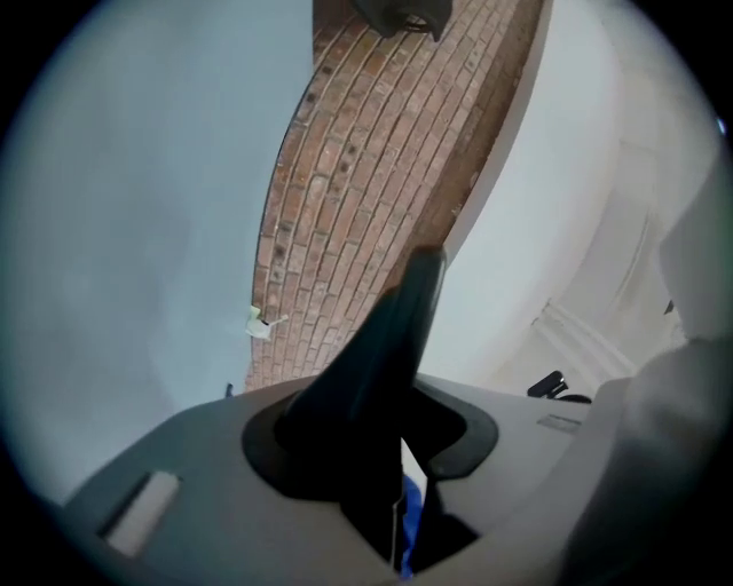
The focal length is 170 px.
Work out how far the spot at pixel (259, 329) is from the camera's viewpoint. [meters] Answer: roughly 0.642 meters
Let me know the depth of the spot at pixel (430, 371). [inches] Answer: roughly 40.8 inches
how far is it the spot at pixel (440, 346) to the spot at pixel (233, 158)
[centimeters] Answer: roughly 108.8 centimeters
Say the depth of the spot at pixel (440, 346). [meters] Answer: roughly 0.899 meters
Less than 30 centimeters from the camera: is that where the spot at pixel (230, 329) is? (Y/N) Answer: N
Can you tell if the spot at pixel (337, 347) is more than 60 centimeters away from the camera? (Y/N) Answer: Y
